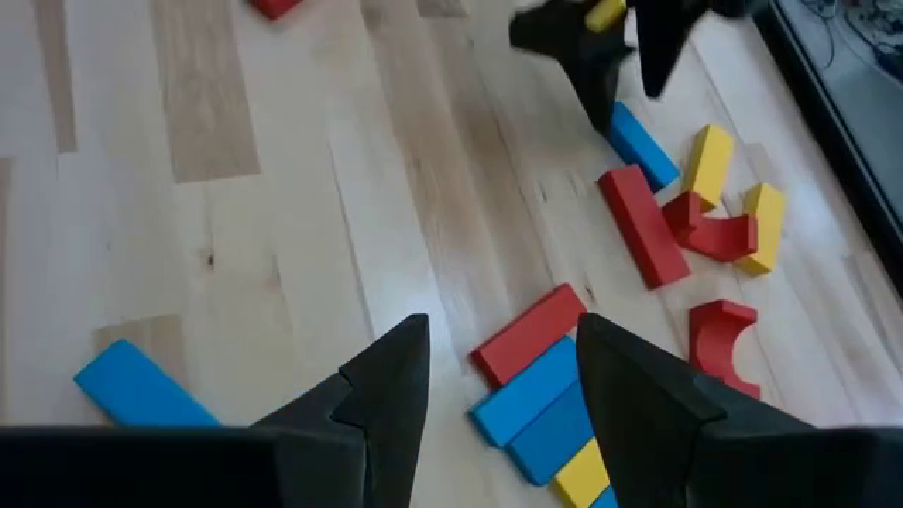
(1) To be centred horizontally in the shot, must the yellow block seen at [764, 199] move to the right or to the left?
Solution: left
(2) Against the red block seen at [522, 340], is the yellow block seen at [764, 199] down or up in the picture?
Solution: up
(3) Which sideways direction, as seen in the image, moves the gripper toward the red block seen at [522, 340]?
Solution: right
